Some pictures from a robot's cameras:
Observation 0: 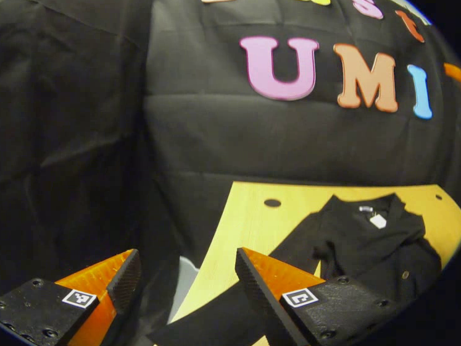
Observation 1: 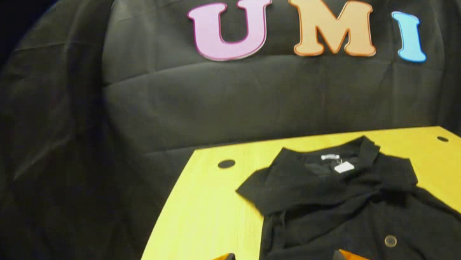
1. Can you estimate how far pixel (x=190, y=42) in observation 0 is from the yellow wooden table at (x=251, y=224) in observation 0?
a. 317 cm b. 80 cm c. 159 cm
b
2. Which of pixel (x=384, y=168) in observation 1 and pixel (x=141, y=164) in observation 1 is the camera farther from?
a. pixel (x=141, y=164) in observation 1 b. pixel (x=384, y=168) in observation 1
a
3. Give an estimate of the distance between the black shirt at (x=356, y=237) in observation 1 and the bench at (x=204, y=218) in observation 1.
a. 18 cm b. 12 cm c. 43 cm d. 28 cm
d
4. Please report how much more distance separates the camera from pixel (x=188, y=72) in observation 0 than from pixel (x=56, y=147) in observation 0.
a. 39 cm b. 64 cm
a
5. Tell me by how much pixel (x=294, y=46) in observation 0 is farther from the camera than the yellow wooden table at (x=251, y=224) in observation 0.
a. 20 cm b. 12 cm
b
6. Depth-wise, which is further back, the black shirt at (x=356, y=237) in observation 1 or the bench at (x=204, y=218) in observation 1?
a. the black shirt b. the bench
b
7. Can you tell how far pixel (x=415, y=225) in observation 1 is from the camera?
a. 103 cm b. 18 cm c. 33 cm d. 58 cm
b
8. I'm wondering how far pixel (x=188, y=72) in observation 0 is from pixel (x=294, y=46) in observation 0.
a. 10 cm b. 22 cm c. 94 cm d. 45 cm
d
